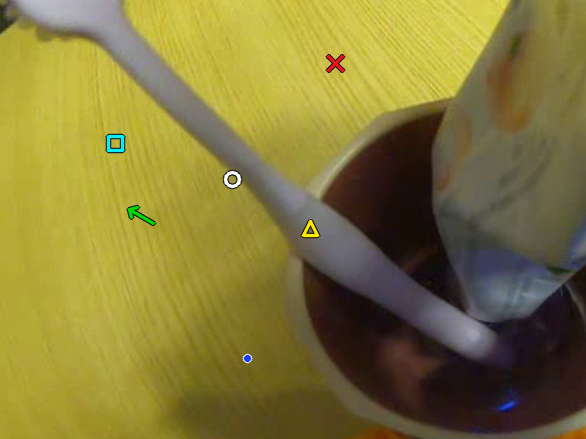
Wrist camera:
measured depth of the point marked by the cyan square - 0.27 m.
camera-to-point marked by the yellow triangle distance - 0.08 m.
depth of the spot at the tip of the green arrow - 0.25 m.
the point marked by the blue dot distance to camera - 0.20 m.
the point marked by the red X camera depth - 0.24 m.
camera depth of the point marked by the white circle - 0.23 m.
